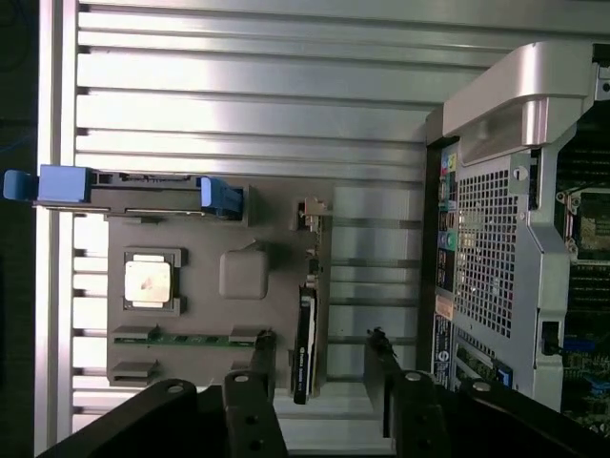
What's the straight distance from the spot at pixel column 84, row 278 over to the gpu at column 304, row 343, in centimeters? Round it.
My estimate is 24 centimeters.
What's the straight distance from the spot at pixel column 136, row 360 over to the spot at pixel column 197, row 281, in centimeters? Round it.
My estimate is 10 centimeters.
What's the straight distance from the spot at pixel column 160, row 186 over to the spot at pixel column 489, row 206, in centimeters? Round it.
My estimate is 22 centimeters.
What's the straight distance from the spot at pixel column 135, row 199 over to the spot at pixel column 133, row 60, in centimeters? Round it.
My estimate is 23 centimeters.
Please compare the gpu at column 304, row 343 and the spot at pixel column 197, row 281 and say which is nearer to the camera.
The gpu at column 304, row 343 is nearer.
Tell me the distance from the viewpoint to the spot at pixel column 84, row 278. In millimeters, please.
It's roughly 373 millimeters from the lens.
